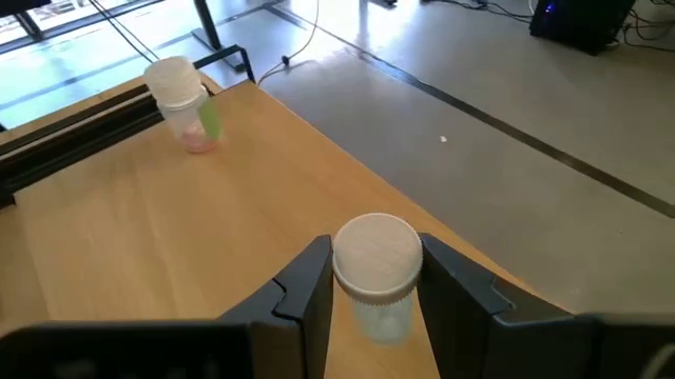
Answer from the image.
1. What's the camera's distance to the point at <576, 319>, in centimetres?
Estimated at 4.2 centimetres.
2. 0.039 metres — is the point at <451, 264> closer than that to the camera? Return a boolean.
False
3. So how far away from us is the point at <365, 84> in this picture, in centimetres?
It's 206.7 centimetres away.
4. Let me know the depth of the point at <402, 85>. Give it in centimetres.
Roughly 203.5 centimetres from the viewpoint.
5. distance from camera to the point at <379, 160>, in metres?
Somewhere near 1.647 metres.
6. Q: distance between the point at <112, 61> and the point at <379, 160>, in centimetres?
About 212.9 centimetres apart.
